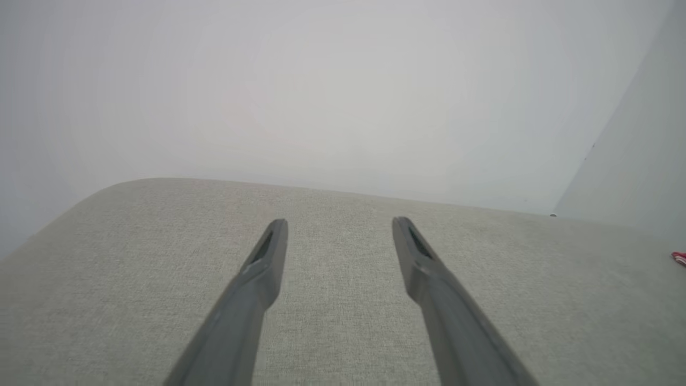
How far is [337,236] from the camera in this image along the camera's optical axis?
1.061ft

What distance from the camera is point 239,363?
0.061 metres

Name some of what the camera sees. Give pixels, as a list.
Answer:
- garment (679, 258)

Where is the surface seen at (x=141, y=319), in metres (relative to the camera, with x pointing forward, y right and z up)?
(0.204, -0.158, -0.108)

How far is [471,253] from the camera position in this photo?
327 millimetres

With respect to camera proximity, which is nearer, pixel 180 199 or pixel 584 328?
pixel 584 328

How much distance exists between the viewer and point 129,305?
21.4cm

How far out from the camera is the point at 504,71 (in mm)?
537

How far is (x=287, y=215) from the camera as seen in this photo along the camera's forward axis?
13.97 inches

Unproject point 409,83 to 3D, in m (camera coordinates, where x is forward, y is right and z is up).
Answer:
(0.529, 0.138, 0.202)

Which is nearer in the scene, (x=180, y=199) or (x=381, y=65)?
(x=180, y=199)

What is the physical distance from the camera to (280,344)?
0.200m

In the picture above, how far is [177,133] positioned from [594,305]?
69.8 centimetres

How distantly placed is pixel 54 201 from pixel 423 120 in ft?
2.759

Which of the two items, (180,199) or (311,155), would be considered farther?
(311,155)

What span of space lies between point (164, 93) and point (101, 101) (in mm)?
124

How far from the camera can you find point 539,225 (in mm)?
428

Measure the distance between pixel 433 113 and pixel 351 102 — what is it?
180 mm
